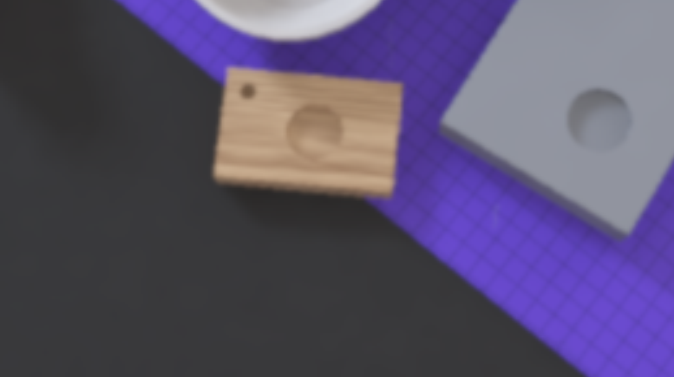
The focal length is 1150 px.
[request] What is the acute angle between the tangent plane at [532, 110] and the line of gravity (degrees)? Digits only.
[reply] 90
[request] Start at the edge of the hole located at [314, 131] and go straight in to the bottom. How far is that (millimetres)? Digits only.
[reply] 4
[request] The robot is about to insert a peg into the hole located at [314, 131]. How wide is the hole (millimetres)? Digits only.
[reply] 20
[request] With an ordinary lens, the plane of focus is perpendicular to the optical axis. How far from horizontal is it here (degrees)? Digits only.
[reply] 11
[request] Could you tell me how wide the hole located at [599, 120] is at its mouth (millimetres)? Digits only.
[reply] 23
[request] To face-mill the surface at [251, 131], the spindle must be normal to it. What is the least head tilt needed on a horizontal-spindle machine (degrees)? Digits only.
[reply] 90
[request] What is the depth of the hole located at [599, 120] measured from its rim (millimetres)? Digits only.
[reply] 4
